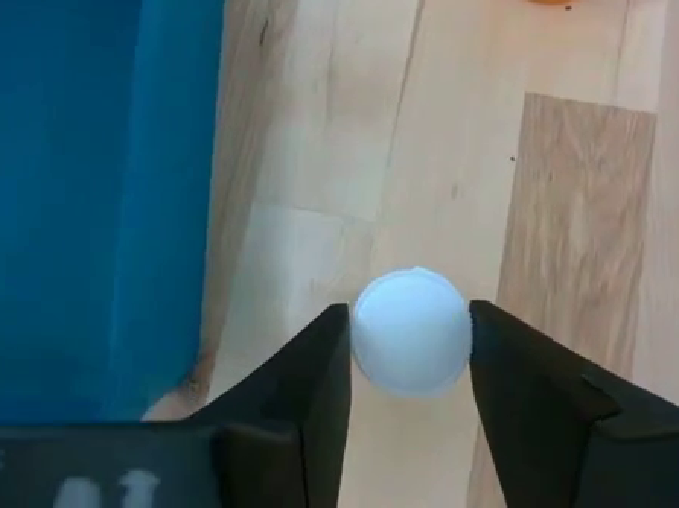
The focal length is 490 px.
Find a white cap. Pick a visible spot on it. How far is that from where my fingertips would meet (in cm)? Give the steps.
Where the fingertips would meet: pixel (408, 325), depth ≈ 11.0 cm
White cap: pixel (413, 330), depth ≈ 10.2 cm
Ahead = object depth - fingertip depth = 10.2 - 11.0 = -0.8 cm
Right of the fingertips ≈ 0.0 cm
Down from the fingertips ≈ 0.0 cm
Distance = √(ahead² + right² + down²) = √((-0.8)² + 0.0² + 0.0²) = 0.8 cm
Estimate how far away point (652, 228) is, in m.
0.172
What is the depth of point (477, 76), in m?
0.181
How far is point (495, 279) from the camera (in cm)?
17.1
